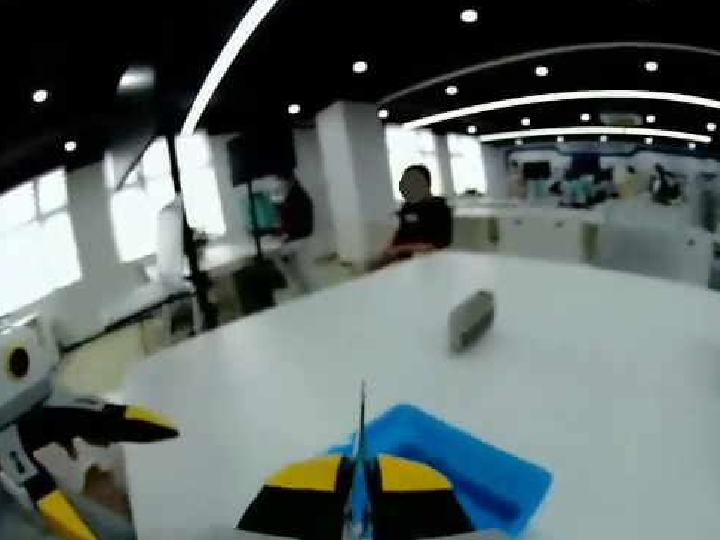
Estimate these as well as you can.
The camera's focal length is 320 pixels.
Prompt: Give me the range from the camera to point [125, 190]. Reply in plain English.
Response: Estimated at 10.0 ft.

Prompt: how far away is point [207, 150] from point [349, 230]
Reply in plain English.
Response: The distance is about 7.5 ft.

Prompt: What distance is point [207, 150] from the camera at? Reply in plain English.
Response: 12.1 ft from the camera.

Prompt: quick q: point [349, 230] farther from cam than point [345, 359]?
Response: yep

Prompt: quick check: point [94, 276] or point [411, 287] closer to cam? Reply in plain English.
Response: Point [411, 287] is nearer.

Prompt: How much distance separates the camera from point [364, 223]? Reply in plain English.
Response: I'd estimate 13.0 ft.

